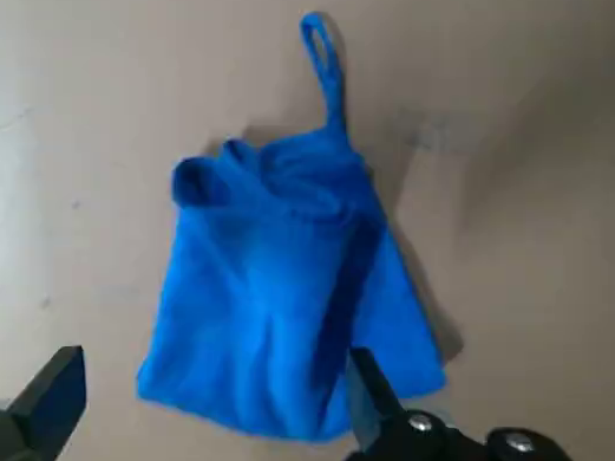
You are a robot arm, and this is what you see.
### To get my fingers lined up with the dishcloth at (276, 297), which way and how far do I move sideways?
(A) right by 0.9in
(B) left by 0.9in
(A)

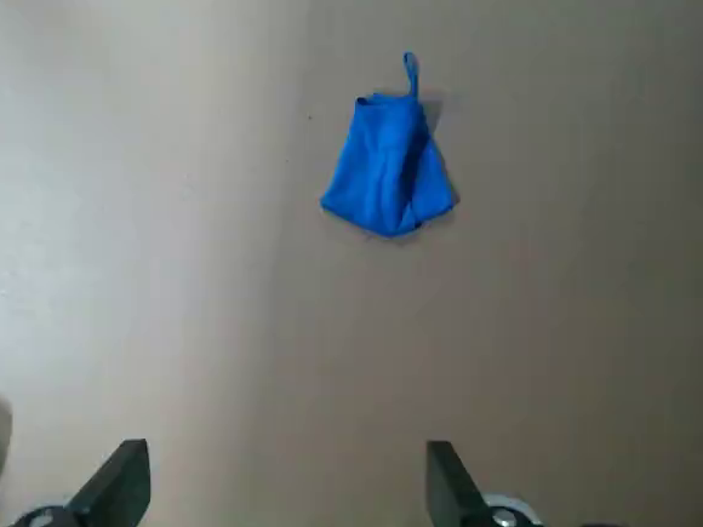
### To get my fingers lined up with the dishcloth at (390, 169), which way and how far do I move sideways?
(A) left by 3.6in
(B) right by 3.6in
(B)

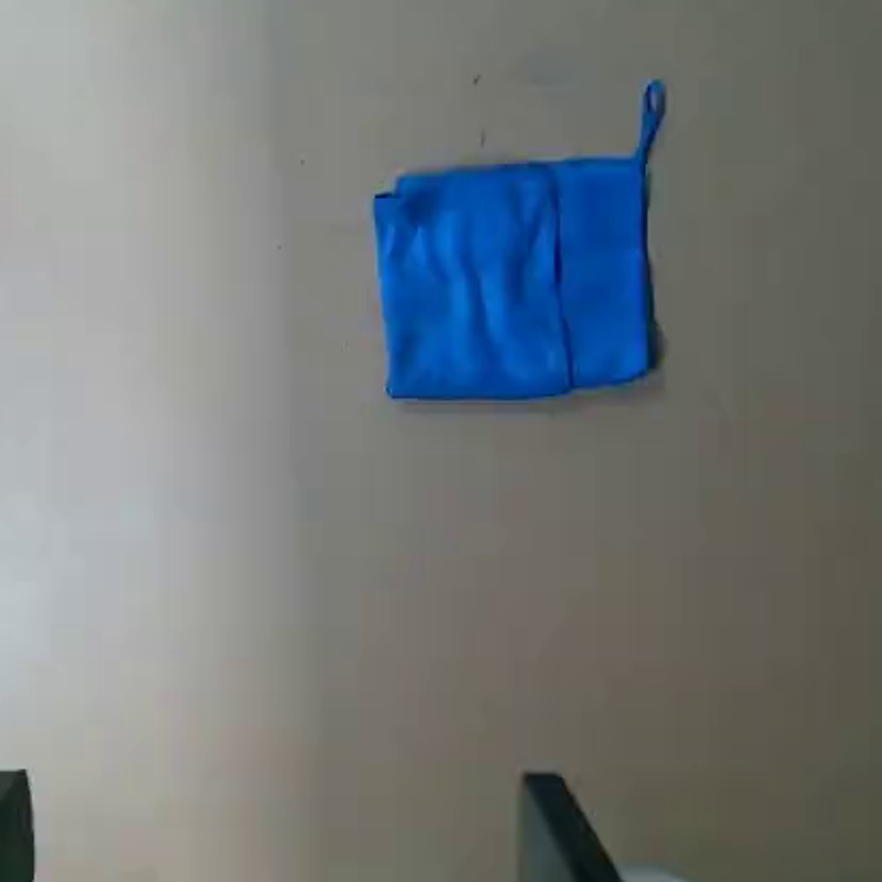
### To get my fingers lined up with the dishcloth at (518, 278), which way and how far do I move sideways?
(A) right by 5.2in
(B) left by 5.2in
(A)

